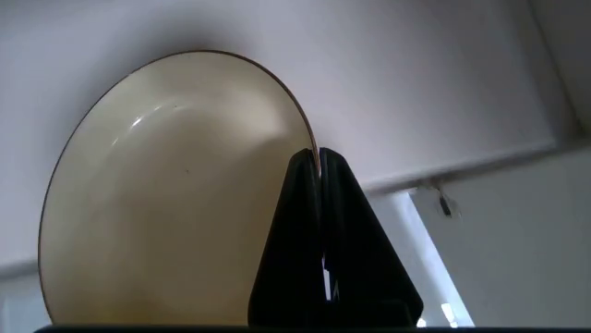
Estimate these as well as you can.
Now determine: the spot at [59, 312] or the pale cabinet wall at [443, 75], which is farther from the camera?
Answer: the pale cabinet wall at [443, 75]
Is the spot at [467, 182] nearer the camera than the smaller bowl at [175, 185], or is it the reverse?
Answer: the smaller bowl at [175, 185]
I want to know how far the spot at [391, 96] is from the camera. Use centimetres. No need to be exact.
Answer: 19 centimetres
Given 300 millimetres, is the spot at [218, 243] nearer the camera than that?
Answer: yes
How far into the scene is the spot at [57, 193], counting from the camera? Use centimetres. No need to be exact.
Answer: 16 centimetres
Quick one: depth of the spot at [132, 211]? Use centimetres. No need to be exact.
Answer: 17 centimetres
